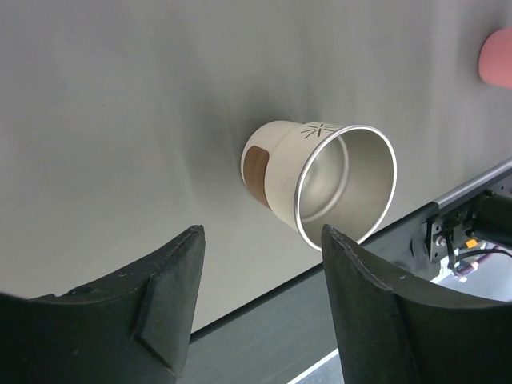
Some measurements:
Which side of the plain pink tumbler seen at (494,62), right or left, should a spoon go if it must sit between the plain pink tumbler seen at (494,62) and the mug seen at (318,174) in the picture? Answer: left
Treated as a south-up map, would the mug seen at (318,174) lie to the south of the plain pink tumbler seen at (494,62)? Answer: no
If y increases upward from the bottom of the image, is the y of the plain pink tumbler seen at (494,62) minus the y of the mug seen at (318,174) negative or positive? Answer: positive
If the box drawn around the mug seen at (318,174) is expanded until it covers the plain pink tumbler seen at (494,62) too, which vertical edge of the box stays where it was, the left or right one? Answer: left
